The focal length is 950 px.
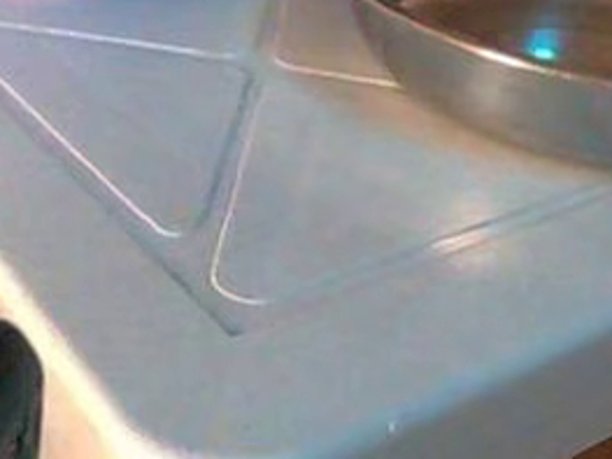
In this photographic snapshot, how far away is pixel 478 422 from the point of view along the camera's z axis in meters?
0.18

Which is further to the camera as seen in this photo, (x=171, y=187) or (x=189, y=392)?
(x=171, y=187)

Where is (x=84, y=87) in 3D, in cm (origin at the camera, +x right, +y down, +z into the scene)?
(-5.9, -3.8, 25.9)

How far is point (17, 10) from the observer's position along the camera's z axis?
0.30m

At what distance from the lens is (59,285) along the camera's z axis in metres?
0.19

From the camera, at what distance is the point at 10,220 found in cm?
20.4

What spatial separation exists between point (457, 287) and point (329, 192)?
0.143 ft

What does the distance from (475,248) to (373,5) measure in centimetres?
7.1

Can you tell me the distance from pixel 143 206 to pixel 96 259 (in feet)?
0.07

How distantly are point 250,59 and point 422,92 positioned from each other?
0.182 ft

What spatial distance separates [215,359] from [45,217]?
0.06 m

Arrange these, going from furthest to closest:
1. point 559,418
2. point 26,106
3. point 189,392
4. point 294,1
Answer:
point 294,1 > point 26,106 > point 559,418 > point 189,392

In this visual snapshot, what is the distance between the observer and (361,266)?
200 mm

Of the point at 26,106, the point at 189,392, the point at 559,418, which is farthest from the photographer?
the point at 26,106

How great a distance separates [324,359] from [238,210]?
0.05 metres

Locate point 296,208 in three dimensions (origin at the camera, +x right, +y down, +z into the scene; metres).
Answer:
(-0.002, -0.005, 0.218)

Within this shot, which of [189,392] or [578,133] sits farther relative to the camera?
[578,133]

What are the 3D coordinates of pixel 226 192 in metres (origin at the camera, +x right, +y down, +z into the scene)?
(-0.018, -0.008, 0.220)

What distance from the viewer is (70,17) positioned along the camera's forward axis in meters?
0.30

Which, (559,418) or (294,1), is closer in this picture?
(559,418)

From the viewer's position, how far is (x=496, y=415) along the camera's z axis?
181mm

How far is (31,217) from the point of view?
0.674ft

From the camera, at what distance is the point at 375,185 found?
0.23m
